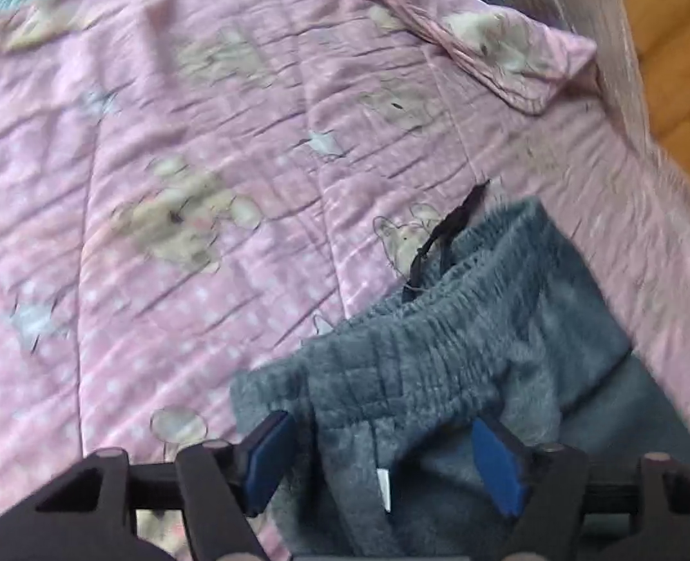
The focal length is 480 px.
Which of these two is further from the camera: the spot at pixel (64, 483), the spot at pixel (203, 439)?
The spot at pixel (203, 439)
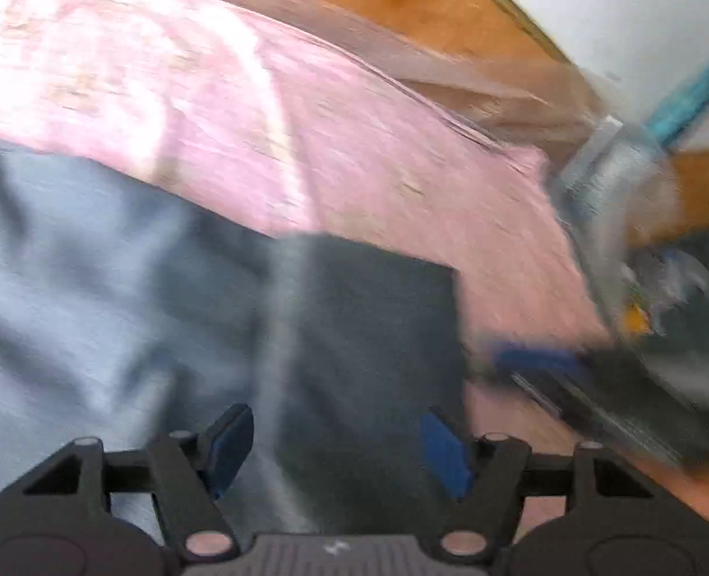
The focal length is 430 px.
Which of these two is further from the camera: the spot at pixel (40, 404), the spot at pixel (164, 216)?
The spot at pixel (164, 216)
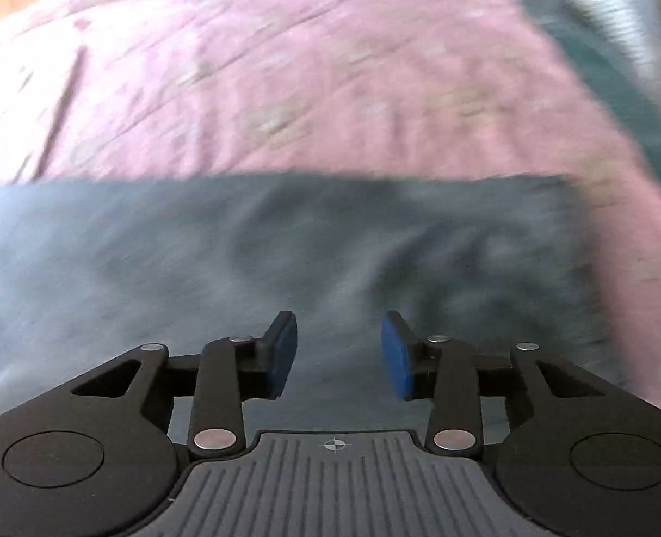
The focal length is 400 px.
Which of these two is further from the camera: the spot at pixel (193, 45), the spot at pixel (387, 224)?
The spot at pixel (193, 45)
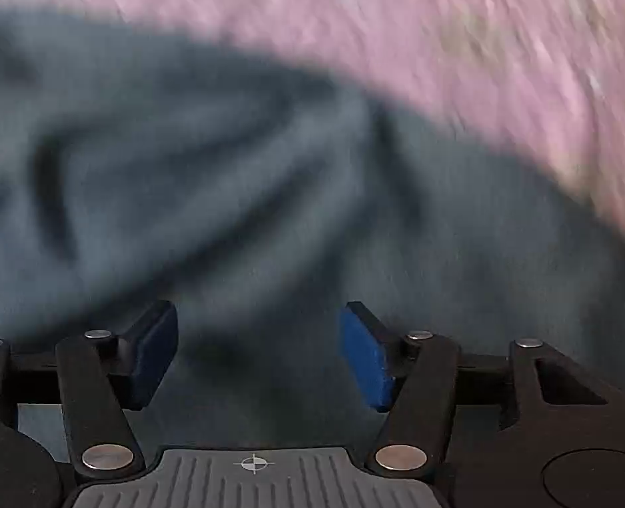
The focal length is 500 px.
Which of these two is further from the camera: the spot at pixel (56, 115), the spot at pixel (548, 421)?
The spot at pixel (56, 115)
